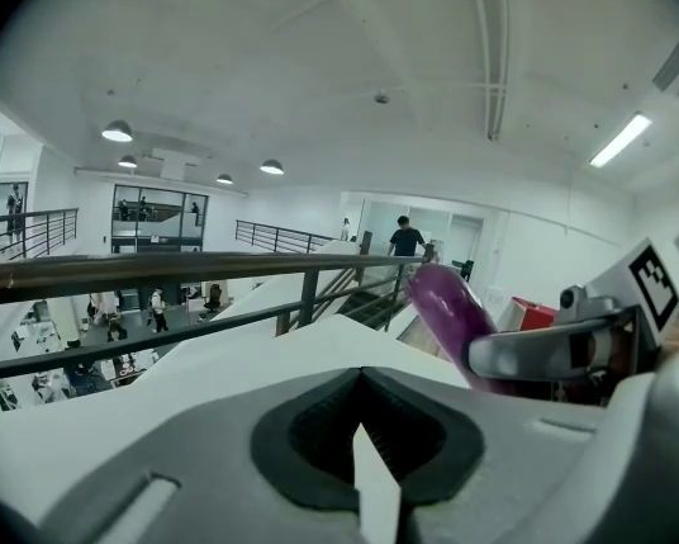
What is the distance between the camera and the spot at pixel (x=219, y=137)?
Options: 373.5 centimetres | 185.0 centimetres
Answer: 373.5 centimetres
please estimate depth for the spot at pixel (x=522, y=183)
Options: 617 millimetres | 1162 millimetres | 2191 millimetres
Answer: 2191 millimetres
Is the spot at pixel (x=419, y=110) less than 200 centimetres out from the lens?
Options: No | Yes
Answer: No
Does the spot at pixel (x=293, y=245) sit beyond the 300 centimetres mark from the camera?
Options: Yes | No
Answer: Yes
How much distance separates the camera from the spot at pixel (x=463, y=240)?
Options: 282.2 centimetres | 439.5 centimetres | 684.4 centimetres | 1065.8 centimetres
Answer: 439.5 centimetres
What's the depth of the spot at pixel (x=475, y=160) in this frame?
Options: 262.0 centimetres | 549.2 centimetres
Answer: 262.0 centimetres
